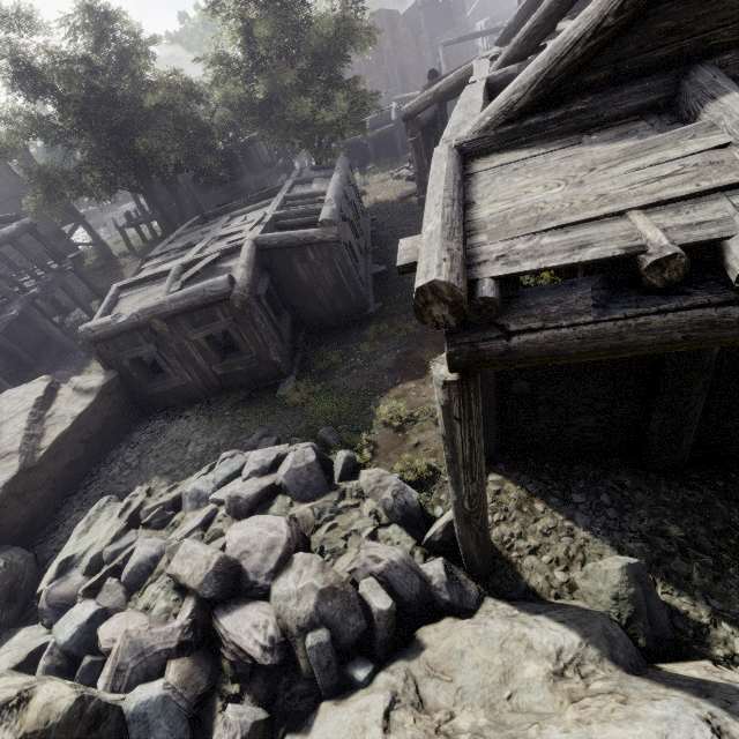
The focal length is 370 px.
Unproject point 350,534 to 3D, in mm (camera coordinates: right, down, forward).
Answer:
(-288, 2489, 5590)

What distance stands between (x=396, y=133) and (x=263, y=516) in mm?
32656

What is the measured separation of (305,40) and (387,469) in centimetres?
1912

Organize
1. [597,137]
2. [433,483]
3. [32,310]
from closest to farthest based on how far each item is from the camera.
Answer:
[597,137] < [433,483] < [32,310]

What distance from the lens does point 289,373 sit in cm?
1018

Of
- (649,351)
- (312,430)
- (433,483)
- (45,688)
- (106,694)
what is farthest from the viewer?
(312,430)

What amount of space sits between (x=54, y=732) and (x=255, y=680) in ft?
6.09

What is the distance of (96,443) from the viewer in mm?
9742

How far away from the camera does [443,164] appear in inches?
150

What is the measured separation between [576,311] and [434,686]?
392 cm

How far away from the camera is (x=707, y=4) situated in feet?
9.85

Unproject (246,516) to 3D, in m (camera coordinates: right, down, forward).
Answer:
(-1.96, 2.34, 5.88)

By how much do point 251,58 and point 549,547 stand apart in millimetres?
23605

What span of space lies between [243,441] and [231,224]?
8.08 meters

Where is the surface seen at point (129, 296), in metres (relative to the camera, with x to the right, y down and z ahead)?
(-6.98, -2.13, 10.76)

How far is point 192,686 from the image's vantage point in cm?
419

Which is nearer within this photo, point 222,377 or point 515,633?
point 515,633

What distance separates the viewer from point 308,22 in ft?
59.3

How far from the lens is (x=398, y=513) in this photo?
5578 millimetres

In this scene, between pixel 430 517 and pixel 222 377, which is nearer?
pixel 430 517

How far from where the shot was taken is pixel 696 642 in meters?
4.14

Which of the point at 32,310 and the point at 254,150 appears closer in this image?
the point at 32,310

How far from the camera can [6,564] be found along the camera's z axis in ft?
21.5
